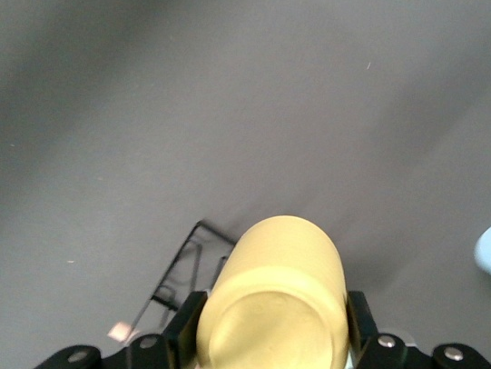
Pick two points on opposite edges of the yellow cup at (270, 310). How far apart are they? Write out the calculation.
Real span ≈ 5.4 cm
Endpoints: (202, 310), (346, 310)
Span in the image = 346 - 202 = 144 px
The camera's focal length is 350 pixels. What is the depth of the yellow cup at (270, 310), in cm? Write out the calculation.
Distance from the camera = focal length * real span / span in the image = 350 * 5.4 / 144 = 13.1 cm
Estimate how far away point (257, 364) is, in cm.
12.9
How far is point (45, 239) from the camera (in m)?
0.474
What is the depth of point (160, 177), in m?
0.467
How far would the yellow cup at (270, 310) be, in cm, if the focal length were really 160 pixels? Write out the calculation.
Distance from the camera = focal length * real span / span in the image = 160 * 5.4 / 144 = 6.0 cm
